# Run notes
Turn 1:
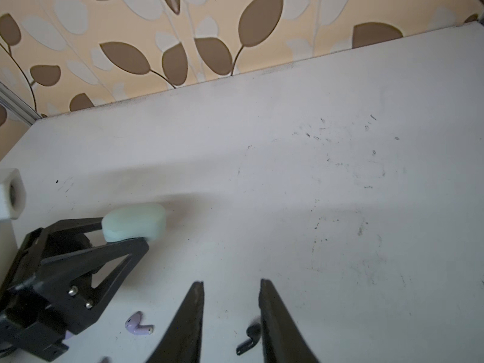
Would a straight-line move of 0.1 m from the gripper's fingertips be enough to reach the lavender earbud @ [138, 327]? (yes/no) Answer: no
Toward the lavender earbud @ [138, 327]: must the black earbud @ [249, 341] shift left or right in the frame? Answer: left
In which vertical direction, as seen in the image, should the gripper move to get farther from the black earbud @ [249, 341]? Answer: up
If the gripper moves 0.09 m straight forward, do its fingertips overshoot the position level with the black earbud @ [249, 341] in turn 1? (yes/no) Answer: yes
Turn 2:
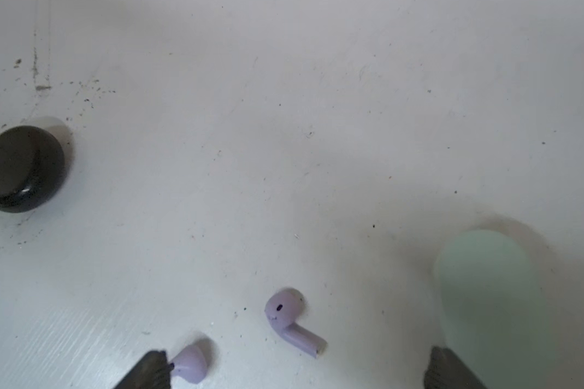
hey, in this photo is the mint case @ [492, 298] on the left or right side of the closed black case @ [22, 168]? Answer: right
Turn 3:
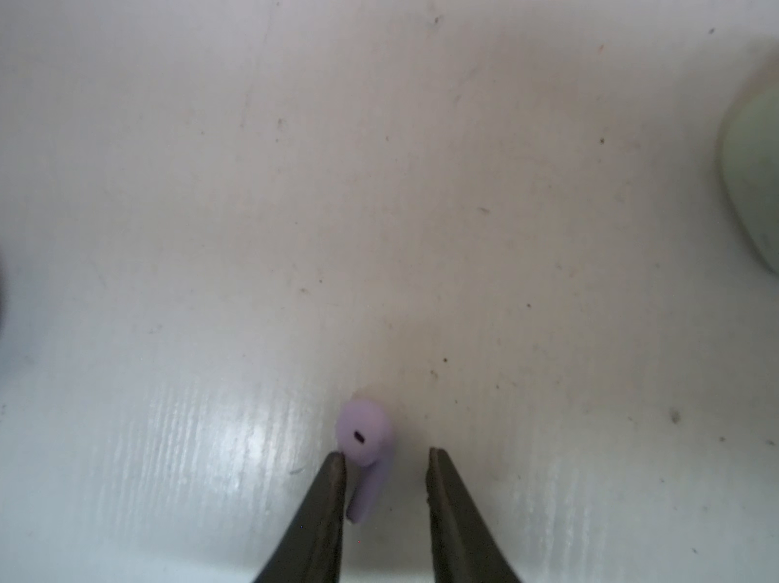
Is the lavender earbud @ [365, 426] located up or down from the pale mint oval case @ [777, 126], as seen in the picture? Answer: down
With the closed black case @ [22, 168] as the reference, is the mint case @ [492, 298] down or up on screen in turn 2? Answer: down
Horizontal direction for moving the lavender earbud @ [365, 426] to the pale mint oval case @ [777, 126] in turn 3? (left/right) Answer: right
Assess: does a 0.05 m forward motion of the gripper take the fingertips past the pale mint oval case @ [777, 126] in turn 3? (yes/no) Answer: yes
